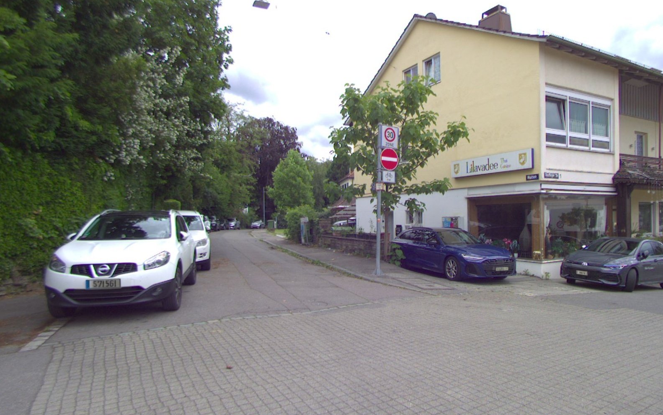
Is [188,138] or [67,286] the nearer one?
[67,286]

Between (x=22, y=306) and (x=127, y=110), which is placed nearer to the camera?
(x=22, y=306)

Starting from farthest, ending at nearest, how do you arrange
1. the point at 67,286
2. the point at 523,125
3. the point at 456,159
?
the point at 456,159
the point at 523,125
the point at 67,286

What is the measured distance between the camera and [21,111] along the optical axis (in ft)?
24.7

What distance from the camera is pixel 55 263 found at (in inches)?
241

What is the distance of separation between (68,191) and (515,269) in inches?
432

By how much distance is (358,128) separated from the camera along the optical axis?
42.3 ft

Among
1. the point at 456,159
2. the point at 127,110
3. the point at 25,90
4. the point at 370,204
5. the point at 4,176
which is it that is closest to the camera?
the point at 25,90

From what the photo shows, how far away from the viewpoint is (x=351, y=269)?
38.7 feet

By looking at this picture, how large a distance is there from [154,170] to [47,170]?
5.59 metres

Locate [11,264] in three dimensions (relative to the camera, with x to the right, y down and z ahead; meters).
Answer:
(-5.94, 1.02, 7.98)

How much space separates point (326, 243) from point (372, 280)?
9086 mm

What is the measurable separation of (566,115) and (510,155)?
229 cm

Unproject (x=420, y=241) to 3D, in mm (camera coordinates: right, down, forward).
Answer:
(2853, 1055, 13106)

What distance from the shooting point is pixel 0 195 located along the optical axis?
7.70 metres

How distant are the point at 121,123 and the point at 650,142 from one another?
70.2 feet

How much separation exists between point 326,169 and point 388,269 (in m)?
62.2

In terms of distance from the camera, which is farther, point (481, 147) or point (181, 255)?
point (481, 147)

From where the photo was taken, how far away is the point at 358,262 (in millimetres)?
13105

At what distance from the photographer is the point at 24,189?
26.8 ft

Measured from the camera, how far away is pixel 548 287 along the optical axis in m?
10.6

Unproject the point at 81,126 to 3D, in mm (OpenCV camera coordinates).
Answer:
(-5257, -1633, 9037)

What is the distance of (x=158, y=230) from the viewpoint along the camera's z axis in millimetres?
8893
